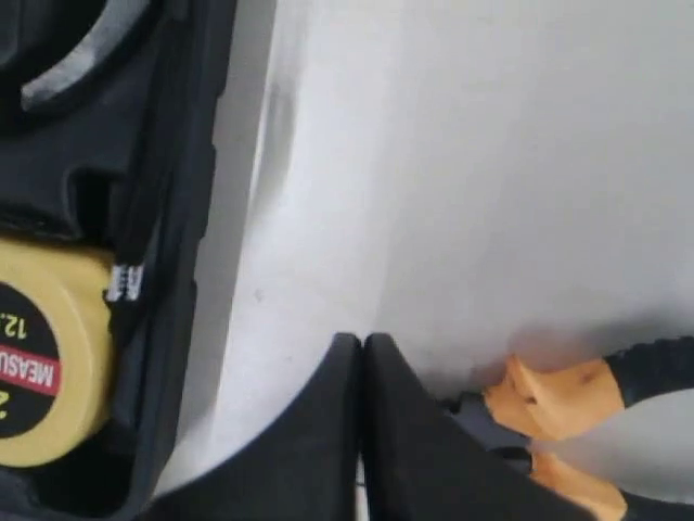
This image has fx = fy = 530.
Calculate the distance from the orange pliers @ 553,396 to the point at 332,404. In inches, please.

~3.0 inches

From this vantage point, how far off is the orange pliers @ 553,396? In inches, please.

~5.3 inches

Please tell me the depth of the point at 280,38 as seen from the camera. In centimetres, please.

~14.7 centimetres

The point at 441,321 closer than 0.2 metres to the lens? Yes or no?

yes

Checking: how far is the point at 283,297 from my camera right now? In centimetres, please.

~15.6 centimetres

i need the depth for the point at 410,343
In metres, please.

~0.153 metres

